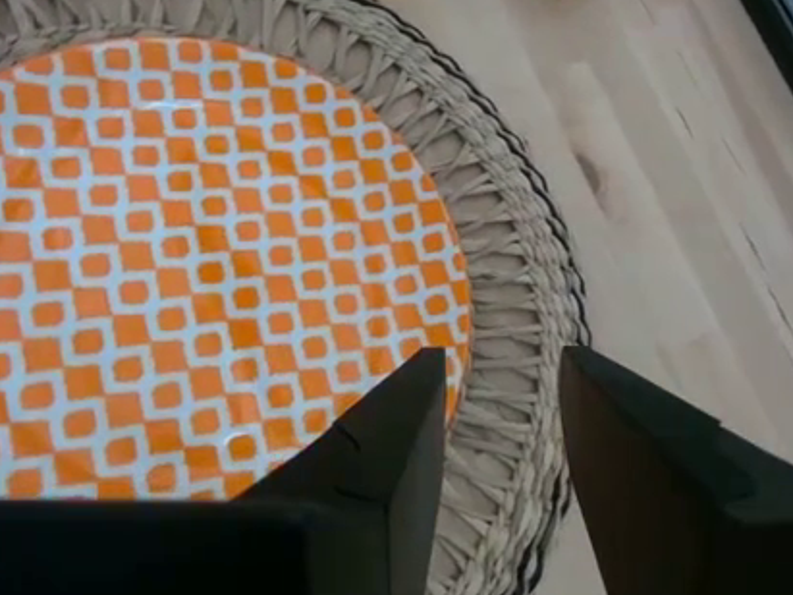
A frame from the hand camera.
Estimate the left/right move needed to align the gripper with the orange-patterned plate seen at x=137, y=261. Round it.
Answer: 5 inches left.
Along the gripper's axis, how far is the orange-patterned plate seen at x=137, y=261 ahead of the jaws? Round it.
Answer: 5 inches.
